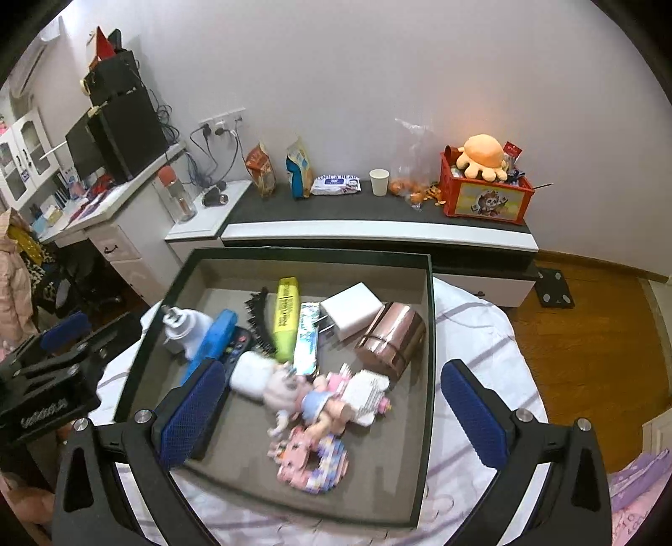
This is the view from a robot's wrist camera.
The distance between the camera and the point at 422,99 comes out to 69.4 centimeters.
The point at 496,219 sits 77.9 centimeters from the camera.
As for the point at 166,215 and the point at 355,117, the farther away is the point at 166,215.
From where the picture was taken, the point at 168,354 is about 25.2 centimeters away.
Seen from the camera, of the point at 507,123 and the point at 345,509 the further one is the point at 507,123.
